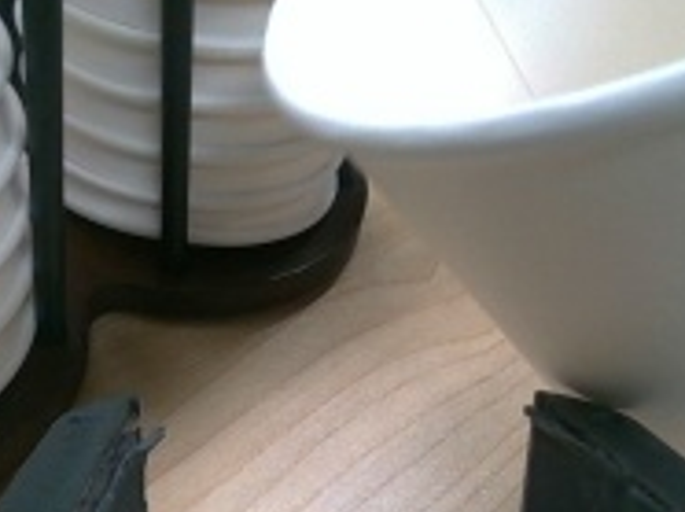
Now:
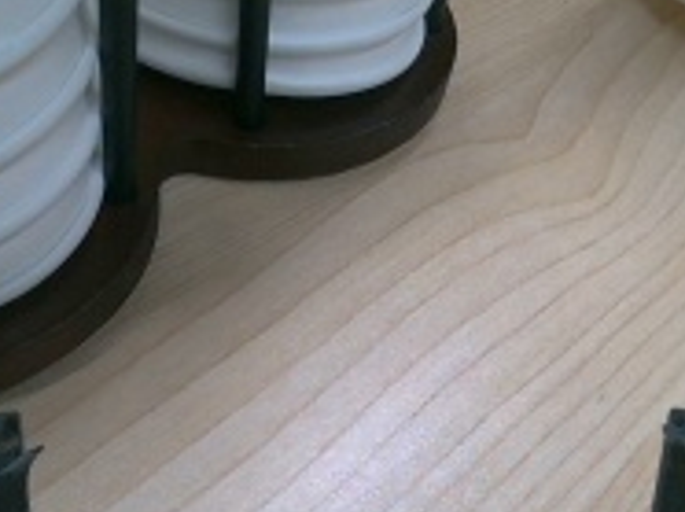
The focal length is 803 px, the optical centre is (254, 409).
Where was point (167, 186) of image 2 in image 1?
[96, 325]
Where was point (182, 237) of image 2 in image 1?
[109, 372]
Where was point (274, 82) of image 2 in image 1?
[196, 234]
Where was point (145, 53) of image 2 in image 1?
[80, 206]
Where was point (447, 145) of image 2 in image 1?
[358, 286]
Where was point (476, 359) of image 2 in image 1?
[379, 487]
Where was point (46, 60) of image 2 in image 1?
out of view
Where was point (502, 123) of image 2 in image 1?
[409, 266]
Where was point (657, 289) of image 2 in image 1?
hidden
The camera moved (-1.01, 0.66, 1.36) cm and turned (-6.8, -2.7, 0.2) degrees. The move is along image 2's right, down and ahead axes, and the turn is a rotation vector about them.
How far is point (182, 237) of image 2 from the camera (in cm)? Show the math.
In image 1: (109, 372)
Lens distortion: small
Corrected for the turn = (109, 372) rotated by (6.8, 2.7, -0.2) degrees = (146, 277)
Parallax in y = 277 − 237 = 40 px
Pixels from centre = 277 − 409 = -132 px
Depth = (focal length × move down − pixels from centre × move ahead) / parallax = (803 × 0.66 − (-132) × 1.36) / 40 = (529.98 − (-179.52)) / 40 = 709.5 / 40 = 17.7 cm
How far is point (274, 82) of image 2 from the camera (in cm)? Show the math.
In image 1: (196, 234)
Lens distortion: small
Corrected for the turn = (196, 234) rotated by (6.8, 2.7, -0.2) degrees = (232, 132)
Parallax in y = 132 − 82 = 50 px
Pixels from centre = 132 − 409 = -277 px
Depth = (focal length × move down − pixels from centre × move ahead) / parallax = (803 × 0.66 − (-277) × 1.36) / 50 = (529.98 − (-376.72)) / 50 = 906.7 / 50 = 18.1 cm
